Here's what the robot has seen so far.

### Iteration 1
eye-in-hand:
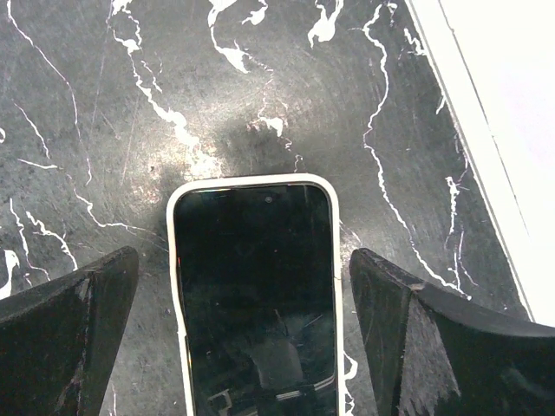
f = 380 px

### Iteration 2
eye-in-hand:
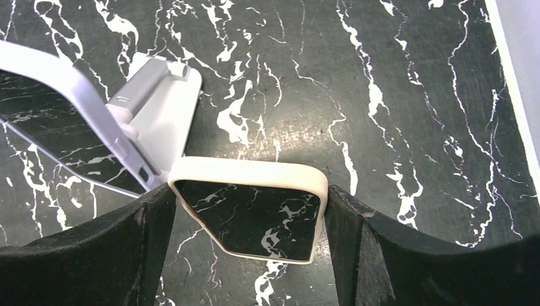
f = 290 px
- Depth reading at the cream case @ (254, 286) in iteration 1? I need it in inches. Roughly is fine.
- 7 inches
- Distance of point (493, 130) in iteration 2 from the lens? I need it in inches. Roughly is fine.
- 10 inches
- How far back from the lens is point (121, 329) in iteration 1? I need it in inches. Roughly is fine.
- 5 inches
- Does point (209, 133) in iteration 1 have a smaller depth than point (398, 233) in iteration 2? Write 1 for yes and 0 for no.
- 0
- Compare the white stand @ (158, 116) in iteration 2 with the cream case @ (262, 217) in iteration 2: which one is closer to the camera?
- The cream case
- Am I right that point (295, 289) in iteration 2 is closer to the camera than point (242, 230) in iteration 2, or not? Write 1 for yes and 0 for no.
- 0
